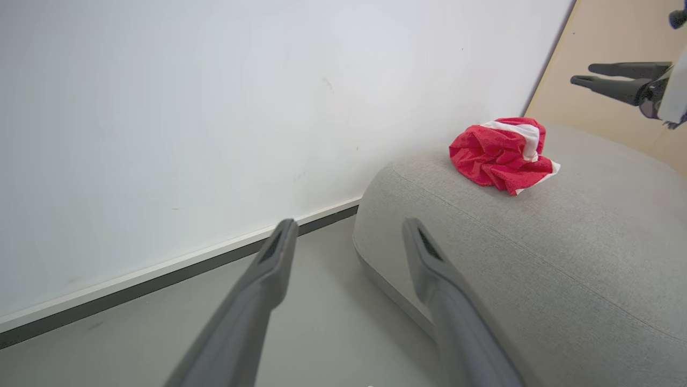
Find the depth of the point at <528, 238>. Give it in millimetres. 379
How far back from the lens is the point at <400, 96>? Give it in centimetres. 77.3
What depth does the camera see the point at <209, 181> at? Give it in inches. 21.2
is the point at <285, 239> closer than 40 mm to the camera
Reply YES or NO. NO.
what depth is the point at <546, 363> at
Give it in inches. 13.9
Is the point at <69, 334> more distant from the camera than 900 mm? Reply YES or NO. NO.
